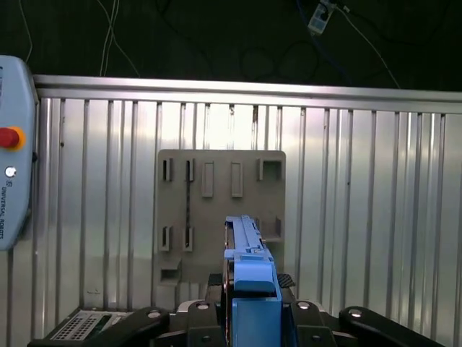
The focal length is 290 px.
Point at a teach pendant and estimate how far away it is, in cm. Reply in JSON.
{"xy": [11, 152], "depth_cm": 43.0}
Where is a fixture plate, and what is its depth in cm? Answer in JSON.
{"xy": [220, 210], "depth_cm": 46.7}
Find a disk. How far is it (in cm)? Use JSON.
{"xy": [245, 243], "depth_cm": 17.7}
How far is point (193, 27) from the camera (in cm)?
131.2
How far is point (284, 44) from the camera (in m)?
1.314
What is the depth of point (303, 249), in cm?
48.0
